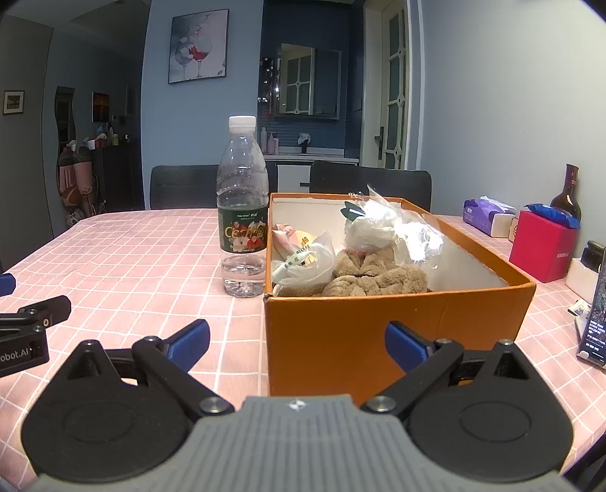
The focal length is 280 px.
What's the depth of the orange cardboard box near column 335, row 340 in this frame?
15.8 centimeters
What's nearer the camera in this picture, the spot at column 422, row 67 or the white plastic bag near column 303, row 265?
The white plastic bag near column 303, row 265
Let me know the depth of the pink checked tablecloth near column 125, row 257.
44.0 centimeters
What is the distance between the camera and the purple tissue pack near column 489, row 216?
63.3 centimeters
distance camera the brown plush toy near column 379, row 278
24.2 centimeters
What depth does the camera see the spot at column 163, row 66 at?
154.3 centimeters
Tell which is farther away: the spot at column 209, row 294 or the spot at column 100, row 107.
The spot at column 100, row 107
